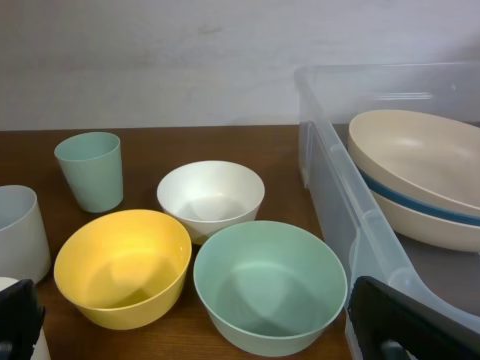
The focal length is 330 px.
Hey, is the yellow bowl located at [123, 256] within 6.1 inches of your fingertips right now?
No
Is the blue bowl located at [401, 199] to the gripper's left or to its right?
right
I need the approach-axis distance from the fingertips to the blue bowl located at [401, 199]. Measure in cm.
18.7
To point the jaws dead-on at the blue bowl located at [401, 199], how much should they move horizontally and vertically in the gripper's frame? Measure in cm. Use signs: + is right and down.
[18.5, 7.3]
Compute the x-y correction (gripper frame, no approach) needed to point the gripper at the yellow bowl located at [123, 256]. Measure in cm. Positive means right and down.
[-7.3, 13.1]
